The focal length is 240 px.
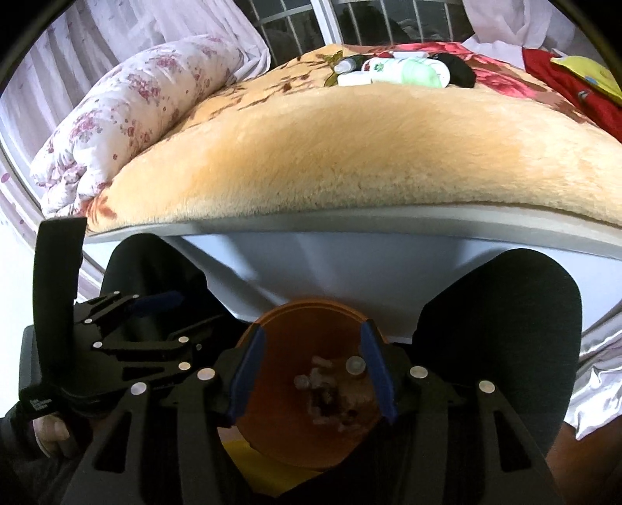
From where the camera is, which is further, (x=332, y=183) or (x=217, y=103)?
(x=217, y=103)

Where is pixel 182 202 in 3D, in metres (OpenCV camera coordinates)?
(-0.122, -0.063, 0.193)

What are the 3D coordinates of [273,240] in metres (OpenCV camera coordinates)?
(-0.043, -0.032, 0.258)

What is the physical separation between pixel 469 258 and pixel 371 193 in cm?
12.9

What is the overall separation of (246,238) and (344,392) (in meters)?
0.370

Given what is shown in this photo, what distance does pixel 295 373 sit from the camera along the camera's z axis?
465mm

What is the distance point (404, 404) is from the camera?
0.214 ft

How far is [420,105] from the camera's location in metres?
0.116

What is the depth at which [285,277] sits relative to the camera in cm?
32.7

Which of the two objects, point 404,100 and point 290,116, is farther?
point 290,116

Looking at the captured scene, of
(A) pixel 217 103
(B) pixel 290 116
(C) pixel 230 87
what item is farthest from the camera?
(C) pixel 230 87

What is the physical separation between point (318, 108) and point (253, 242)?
0.554ft

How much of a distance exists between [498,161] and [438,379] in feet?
0.401

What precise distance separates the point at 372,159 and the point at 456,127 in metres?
0.059

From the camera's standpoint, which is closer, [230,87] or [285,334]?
[285,334]

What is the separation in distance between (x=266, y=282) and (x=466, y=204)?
292mm

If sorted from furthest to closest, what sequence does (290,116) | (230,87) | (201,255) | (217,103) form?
1. (230,87)
2. (217,103)
3. (201,255)
4. (290,116)

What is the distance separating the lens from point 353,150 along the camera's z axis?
13.1 cm

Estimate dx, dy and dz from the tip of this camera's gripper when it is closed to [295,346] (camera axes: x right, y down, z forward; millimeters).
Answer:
(-33, 107, 297)

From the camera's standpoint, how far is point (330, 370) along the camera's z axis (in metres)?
0.478

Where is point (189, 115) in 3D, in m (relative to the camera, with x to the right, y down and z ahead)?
(-0.293, -0.368, 0.424)

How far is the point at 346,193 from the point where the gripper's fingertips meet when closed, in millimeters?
90

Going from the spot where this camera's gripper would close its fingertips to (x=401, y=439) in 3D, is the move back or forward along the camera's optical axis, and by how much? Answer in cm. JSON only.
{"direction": "back", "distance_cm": 7.4}

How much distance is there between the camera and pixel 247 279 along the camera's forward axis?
371 mm

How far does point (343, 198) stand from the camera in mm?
153

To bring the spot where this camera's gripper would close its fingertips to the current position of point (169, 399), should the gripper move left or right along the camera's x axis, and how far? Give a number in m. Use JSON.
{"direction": "left", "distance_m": 0.050}

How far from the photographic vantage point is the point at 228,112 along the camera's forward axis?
0.334 meters
